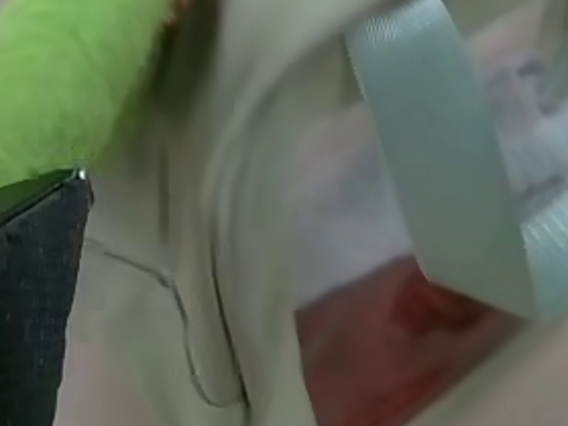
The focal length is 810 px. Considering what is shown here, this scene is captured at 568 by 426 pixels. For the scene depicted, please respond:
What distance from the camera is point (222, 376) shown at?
17.8 centimetres

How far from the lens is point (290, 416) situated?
0.679 ft

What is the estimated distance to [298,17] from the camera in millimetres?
142

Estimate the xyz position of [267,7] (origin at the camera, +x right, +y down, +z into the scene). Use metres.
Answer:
(-0.003, -0.037, 0.143)

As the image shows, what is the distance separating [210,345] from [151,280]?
0.019 m

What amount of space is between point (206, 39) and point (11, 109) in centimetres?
4.1

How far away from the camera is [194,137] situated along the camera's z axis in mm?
149

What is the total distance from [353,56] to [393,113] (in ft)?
0.053

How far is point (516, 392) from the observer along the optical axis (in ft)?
0.816

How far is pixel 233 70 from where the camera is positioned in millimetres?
144

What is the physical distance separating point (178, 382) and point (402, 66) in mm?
86

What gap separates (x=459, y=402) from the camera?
0.247m

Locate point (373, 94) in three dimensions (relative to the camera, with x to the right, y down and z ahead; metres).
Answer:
(0.018, -0.024, 0.159)

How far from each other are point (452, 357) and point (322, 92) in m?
0.115

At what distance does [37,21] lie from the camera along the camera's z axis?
0.419 feet

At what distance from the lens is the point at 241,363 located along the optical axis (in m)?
0.176

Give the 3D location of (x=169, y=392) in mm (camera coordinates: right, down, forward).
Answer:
(-26, 41, 189)
